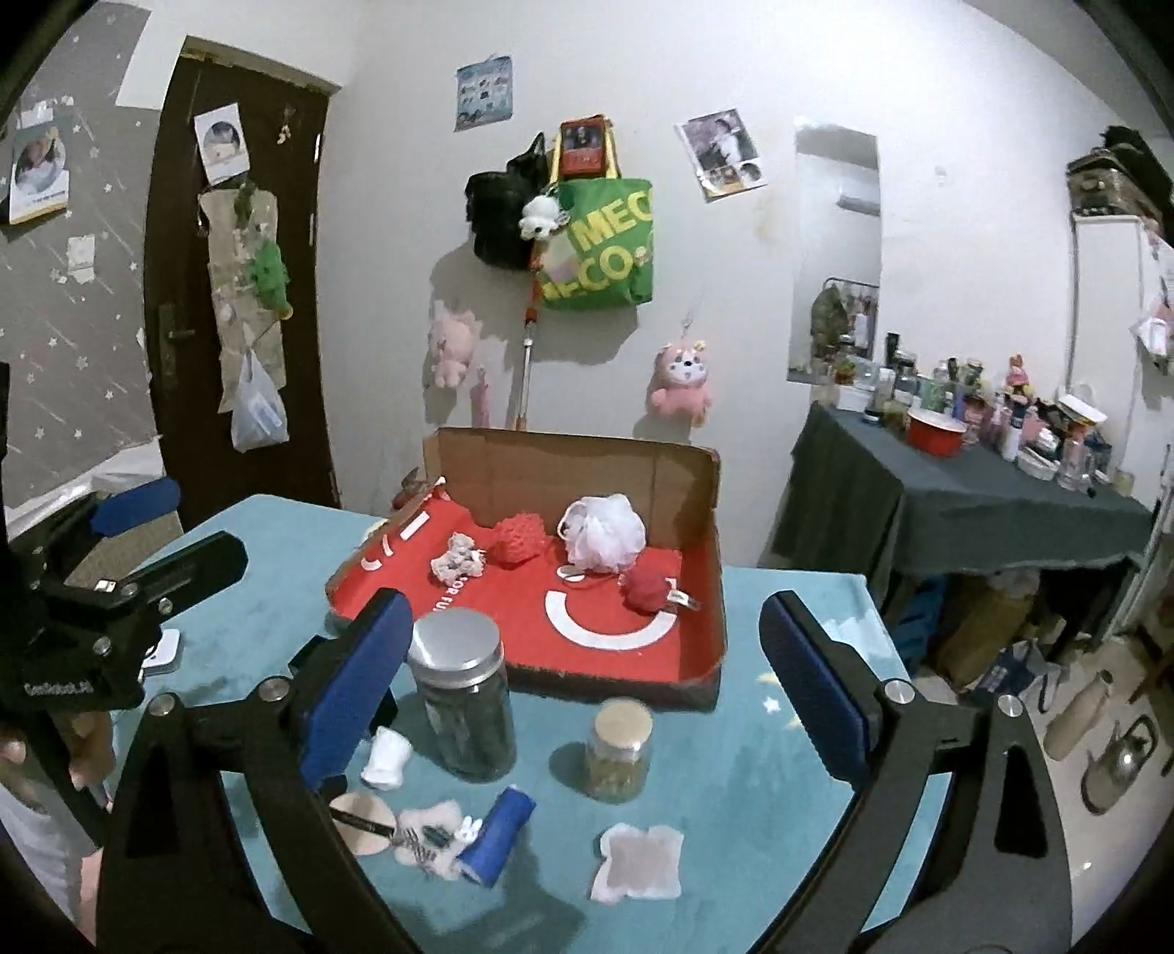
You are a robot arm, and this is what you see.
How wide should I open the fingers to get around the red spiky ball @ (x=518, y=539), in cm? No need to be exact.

7 cm

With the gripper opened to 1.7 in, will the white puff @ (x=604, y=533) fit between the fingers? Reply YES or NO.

NO

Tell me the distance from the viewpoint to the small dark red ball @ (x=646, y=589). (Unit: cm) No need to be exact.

44 cm

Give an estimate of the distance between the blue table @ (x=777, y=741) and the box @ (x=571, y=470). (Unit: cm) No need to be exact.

38 cm

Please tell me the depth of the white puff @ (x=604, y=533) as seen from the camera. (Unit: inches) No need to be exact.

19 in

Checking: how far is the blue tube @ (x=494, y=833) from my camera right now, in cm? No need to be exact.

20 cm

